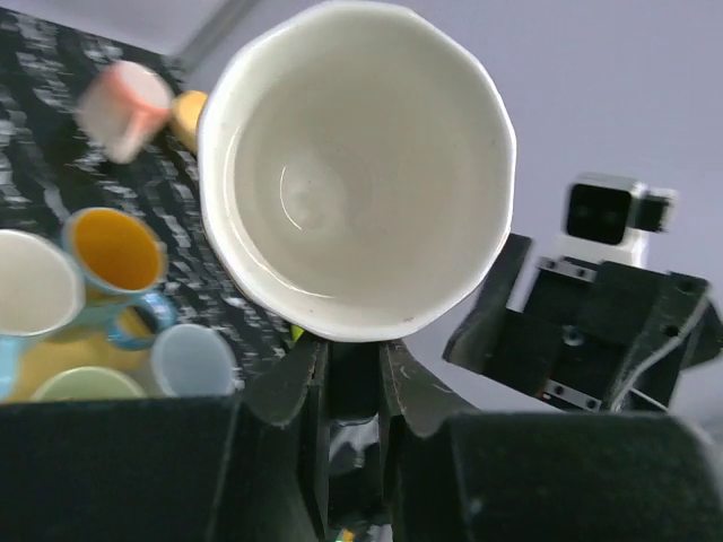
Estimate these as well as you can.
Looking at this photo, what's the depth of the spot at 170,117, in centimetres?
69.8 centimetres
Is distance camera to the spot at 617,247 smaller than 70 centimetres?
Yep
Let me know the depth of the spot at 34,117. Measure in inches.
20.3 inches
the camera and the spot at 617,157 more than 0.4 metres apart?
Yep
